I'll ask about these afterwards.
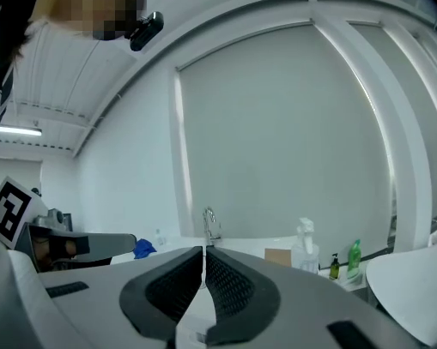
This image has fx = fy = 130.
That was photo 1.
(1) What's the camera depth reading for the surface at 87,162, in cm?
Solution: 184.8 centimetres.
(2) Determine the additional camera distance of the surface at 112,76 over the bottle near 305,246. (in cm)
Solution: 101.7 centimetres.
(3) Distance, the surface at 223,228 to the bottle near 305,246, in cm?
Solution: 76.3 centimetres.
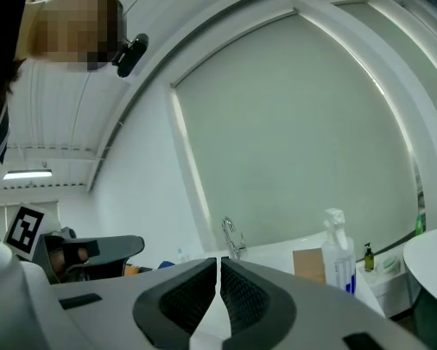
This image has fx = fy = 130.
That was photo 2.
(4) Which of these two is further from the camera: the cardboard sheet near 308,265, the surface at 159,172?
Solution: The surface at 159,172.
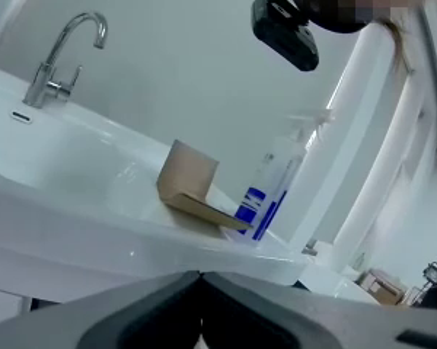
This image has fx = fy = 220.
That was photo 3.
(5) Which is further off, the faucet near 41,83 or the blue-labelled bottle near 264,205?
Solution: The faucet.
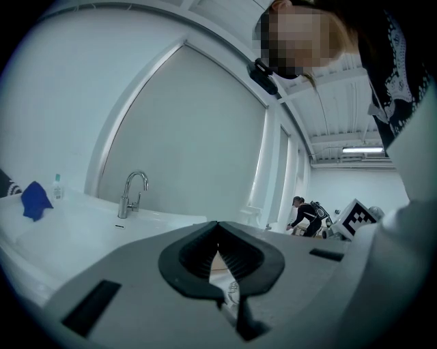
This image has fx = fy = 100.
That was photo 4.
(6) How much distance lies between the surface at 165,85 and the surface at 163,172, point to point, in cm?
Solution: 74.7 centimetres.
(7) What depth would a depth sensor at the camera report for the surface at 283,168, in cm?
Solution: 184.0 centimetres.
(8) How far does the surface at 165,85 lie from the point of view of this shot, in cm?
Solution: 66.8 centimetres.
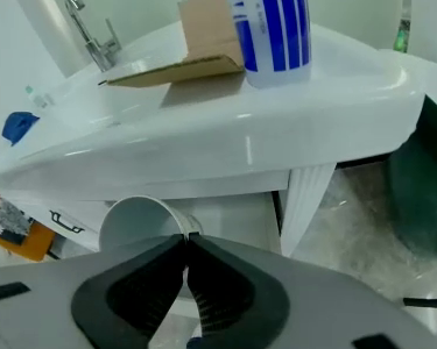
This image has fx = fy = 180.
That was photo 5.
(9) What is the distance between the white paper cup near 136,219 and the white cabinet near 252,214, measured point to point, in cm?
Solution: 25.2 centimetres.
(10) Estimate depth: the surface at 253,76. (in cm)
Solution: 13.7 centimetres.
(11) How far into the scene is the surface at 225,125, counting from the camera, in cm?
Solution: 9.1 centimetres.
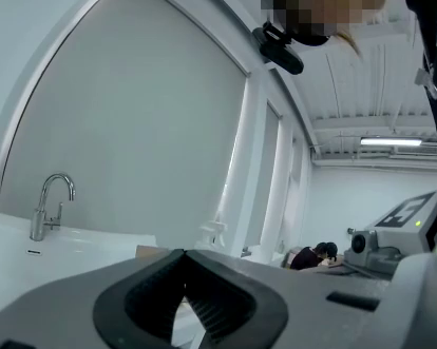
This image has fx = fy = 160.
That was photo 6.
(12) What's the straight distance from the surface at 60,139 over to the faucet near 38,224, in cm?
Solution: 41.4 centimetres.
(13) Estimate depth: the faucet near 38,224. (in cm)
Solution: 30.6 centimetres.
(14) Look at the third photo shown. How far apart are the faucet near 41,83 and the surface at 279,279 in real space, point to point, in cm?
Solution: 63.5 centimetres.
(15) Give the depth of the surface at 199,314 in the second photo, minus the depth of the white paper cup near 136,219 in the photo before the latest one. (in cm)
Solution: -7.0 centimetres.
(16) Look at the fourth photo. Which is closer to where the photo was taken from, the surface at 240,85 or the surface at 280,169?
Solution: The surface at 240,85.
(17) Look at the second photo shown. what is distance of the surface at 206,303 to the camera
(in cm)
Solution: 7.2 centimetres.
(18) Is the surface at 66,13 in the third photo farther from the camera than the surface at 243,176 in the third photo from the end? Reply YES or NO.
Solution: NO.
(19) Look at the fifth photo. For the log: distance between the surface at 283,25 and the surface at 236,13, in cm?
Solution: 3.7 centimetres.
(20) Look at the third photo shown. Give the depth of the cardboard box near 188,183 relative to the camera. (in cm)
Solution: 47.1 centimetres.
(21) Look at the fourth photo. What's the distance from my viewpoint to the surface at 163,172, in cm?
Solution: 71.9 centimetres.
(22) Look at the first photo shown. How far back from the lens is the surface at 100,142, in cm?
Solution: 159.1 centimetres.
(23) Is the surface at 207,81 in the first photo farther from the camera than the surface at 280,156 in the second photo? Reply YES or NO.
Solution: YES.
